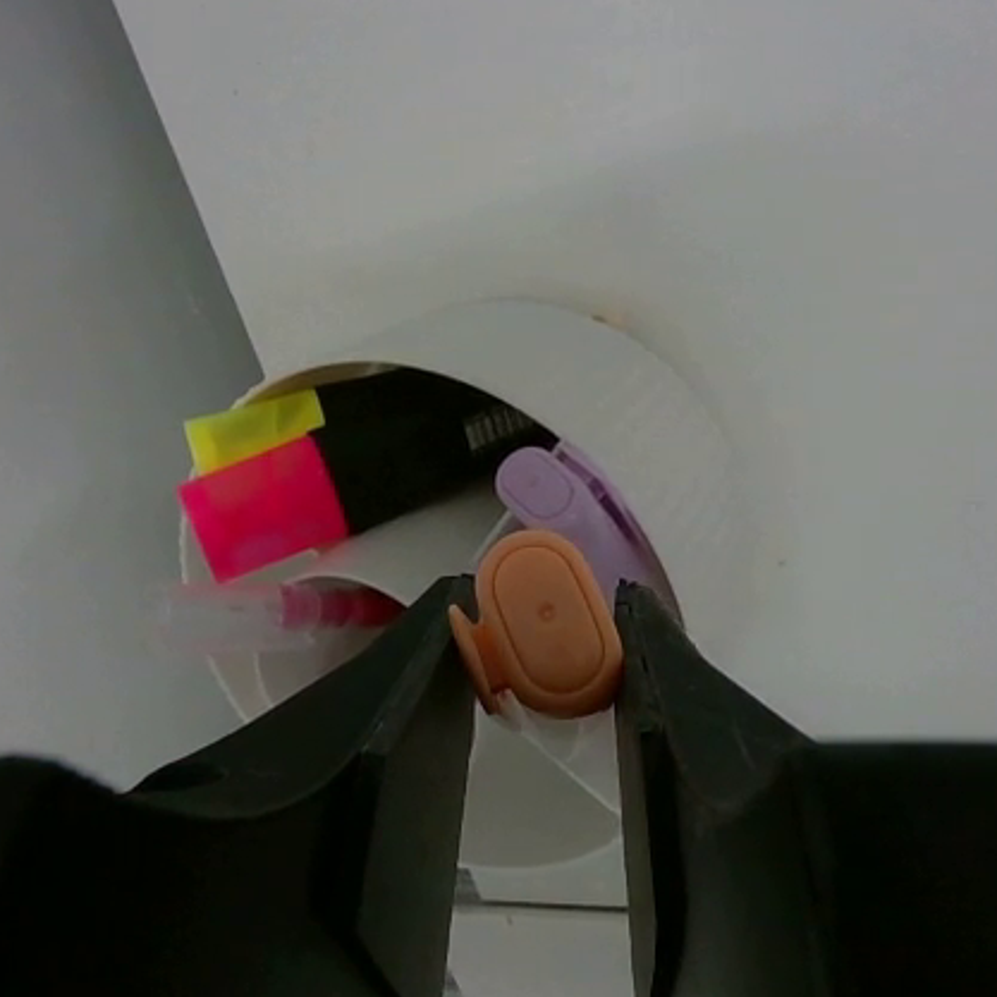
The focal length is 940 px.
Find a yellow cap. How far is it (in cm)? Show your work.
Location: (254, 426)
Edges: (189, 450), (321, 406)
Apparent span = sqrt((321 - 189)^2 + (450 - 406)^2) = 139 px
Actual span: about 3.2 cm
Depth = focal length * actual span / apparent span = 940 * 3.2 / 139 = 21.6 cm
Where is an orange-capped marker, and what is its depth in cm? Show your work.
Location: (546, 629)
Edges: (503, 538), (568, 718)
Apparent span = sqrt((568 - 503)^2 + (718 - 538)^2) = 191 px
Actual span: about 2.6 cm
Depth = focal length * actual span / apparent span = 940 * 2.6 / 191 = 12.8 cm
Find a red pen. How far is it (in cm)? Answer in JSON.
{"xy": [300, 610], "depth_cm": 22.0}
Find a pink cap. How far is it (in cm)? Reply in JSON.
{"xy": [264, 508], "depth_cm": 21.2}
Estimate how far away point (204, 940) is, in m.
0.051
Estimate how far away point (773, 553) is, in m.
0.294
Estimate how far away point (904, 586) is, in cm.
28.3
